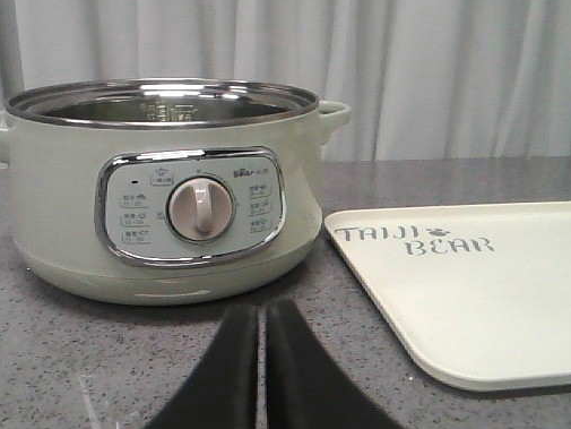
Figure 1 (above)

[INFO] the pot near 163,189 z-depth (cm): 33.2
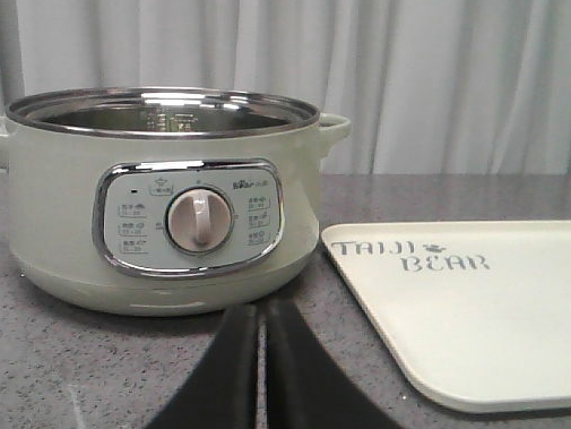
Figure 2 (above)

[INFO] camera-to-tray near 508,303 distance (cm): 43.7
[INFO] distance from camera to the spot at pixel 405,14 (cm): 75.3
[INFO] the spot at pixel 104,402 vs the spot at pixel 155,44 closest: spot at pixel 104,402
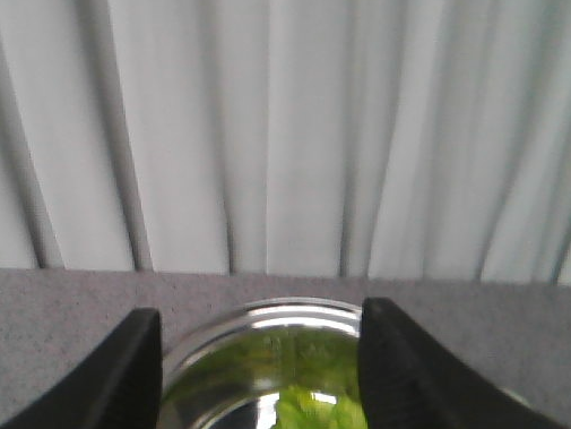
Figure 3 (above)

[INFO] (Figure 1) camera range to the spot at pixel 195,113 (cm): 54.1
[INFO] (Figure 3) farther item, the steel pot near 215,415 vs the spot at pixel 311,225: spot at pixel 311,225
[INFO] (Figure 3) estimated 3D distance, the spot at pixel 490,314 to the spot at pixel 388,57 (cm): 30.8
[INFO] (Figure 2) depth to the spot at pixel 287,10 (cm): 74.0
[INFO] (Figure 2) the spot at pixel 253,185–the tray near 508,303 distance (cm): 22.3
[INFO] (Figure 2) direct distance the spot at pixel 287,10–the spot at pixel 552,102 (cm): 42.0
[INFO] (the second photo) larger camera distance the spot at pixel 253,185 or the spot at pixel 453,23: spot at pixel 453,23
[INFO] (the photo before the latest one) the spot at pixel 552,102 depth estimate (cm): 85.1
